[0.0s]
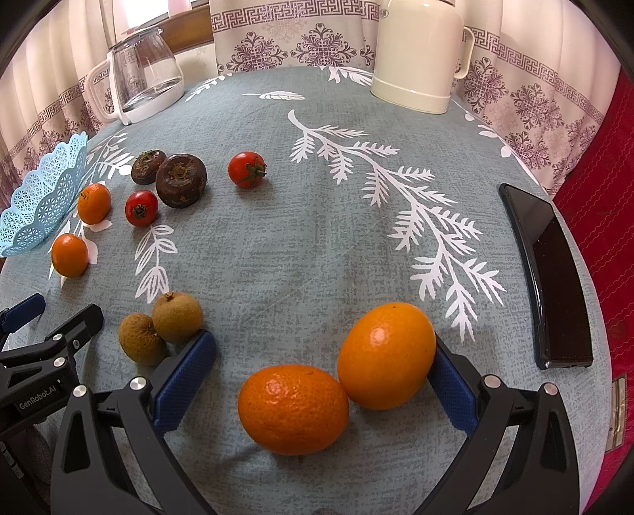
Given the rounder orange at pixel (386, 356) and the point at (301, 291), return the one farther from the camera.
the point at (301, 291)
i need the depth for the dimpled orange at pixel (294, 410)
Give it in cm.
6.5 centimetres
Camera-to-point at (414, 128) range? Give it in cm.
22.8 centimetres
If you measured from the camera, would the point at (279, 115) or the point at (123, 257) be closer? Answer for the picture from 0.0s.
the point at (123, 257)
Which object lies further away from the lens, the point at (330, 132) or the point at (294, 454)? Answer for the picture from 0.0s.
the point at (330, 132)
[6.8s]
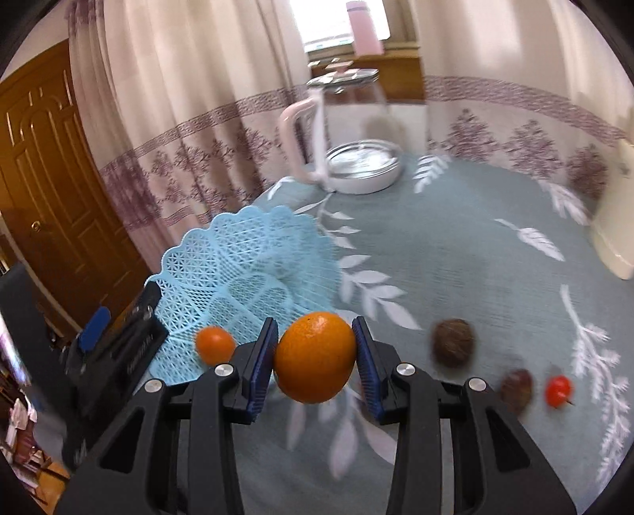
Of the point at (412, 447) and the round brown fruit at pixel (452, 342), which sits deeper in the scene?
the round brown fruit at pixel (452, 342)
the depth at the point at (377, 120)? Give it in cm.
50.4 centimetres
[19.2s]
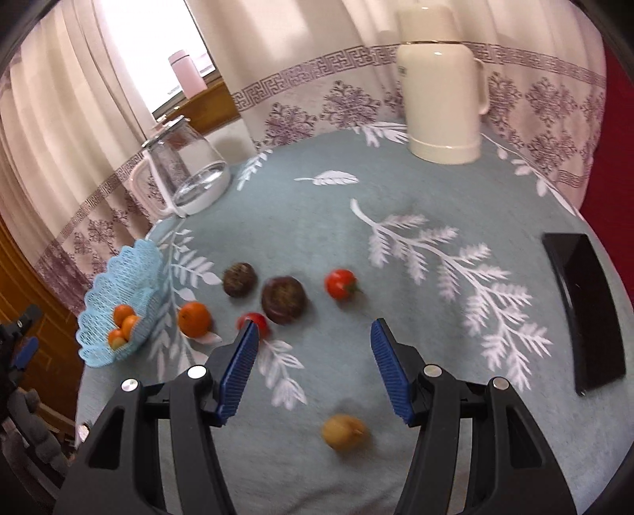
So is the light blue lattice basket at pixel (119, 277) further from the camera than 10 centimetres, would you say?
yes
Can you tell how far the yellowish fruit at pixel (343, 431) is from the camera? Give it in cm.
12.5 centimetres
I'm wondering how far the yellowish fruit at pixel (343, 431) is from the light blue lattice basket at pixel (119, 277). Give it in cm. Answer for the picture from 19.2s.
42.6 centimetres
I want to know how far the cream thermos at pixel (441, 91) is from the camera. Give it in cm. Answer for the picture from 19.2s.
23.0 centimetres
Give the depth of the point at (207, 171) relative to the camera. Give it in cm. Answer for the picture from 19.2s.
48.3 centimetres
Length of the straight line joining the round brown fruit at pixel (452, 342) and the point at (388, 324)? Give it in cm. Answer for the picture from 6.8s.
6.4 centimetres
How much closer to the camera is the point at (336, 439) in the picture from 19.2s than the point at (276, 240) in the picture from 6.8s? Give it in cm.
15.8 centimetres
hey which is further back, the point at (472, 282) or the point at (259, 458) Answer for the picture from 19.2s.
the point at (472, 282)
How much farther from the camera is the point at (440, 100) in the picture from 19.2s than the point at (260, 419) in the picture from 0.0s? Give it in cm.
17.6 centimetres
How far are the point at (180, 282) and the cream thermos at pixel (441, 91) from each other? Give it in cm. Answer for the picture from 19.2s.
45.1 centimetres
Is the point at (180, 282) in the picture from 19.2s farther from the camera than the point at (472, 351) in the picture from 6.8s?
yes
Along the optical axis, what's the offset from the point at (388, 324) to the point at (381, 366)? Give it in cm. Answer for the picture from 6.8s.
-13.3 centimetres
